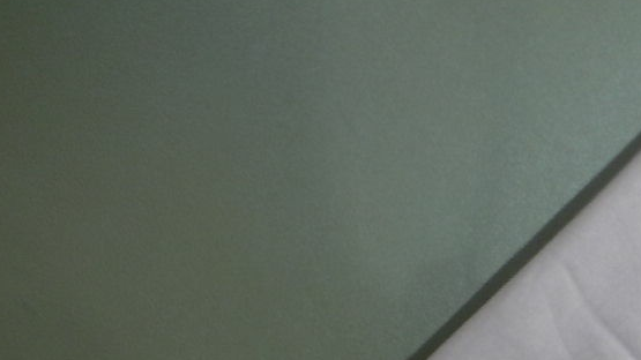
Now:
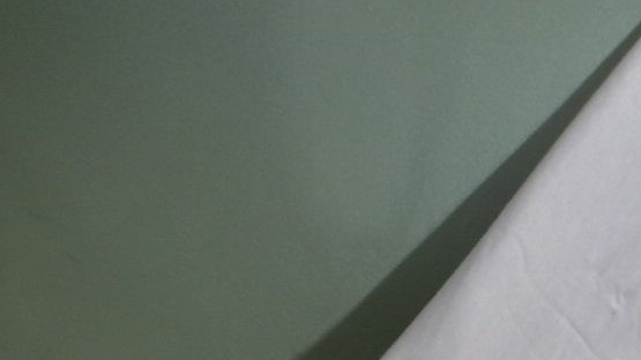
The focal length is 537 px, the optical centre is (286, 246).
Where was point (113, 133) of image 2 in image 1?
[85, 155]
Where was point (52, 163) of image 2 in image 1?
[8, 190]
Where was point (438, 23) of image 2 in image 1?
[484, 34]
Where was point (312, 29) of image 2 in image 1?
[332, 36]
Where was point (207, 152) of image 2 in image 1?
[199, 182]
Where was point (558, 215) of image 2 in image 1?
[625, 270]
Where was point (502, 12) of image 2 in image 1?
[561, 22]
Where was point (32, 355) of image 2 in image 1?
out of view
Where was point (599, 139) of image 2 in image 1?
out of view
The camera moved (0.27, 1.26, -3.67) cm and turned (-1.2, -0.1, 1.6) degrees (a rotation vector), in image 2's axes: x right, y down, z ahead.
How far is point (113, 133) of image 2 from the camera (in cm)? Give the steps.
In image 1: (85, 155)
Lens distortion: small
With the camera's turn undone = (85, 155) rotated by (1.2, 0.1, -1.6) degrees = (83, 149)
Disparity in x = 83 − 113 = -30 px
Pixels from centre = 83 − 286 = -203 px
Depth = (focal length × move right − pixels from centre × move ahead) ÷ disparity = (537 × 0.27 − (-203) × (-3.67)) ÷ (-30) = (144.99 − 745.01) ÷ (-30) = -600.02 ÷ (-30) = 20.0 cm
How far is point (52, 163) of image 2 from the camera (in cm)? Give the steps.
In image 1: (8, 190)
Lens distortion: small
With the camera's turn undone = (8, 190) rotated by (1.2, 0.1, -1.6) degrees = (7, 186)
Disparity in x = 7 − 52 = -45 px
Pixels from centre = 7 − 286 = -279 px
Depth = (focal length × move right − pixels from centre × move ahead) ÷ disparity = (537 × 0.27 − (-279) × (-3.67)) ÷ (-45) = (144.99 − 1023.93) ÷ (-45) = -878.94 ÷ (-45) = 19.5 cm
